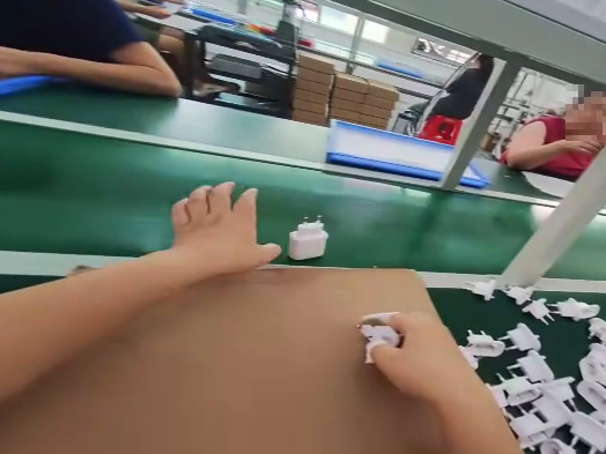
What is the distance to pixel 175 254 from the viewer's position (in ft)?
1.368

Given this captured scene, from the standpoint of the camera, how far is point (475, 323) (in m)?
0.440

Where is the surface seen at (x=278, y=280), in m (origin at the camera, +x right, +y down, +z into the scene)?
(-0.027, 0.091, 0.517)

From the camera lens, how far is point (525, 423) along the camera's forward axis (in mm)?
311

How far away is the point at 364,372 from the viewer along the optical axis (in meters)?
0.368

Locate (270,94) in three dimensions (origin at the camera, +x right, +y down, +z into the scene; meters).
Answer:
(-0.257, -1.577, 3.586)

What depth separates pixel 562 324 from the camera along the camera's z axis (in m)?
0.443

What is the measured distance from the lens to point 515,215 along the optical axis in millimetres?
1002

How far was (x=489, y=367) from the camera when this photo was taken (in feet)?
1.248

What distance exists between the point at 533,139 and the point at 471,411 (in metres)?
1.375

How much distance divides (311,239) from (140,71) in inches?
33.74

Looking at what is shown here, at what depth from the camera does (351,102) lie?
126.23 inches

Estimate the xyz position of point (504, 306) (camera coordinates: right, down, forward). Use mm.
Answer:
(284, 157, 472)

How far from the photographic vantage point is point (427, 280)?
1.686 ft
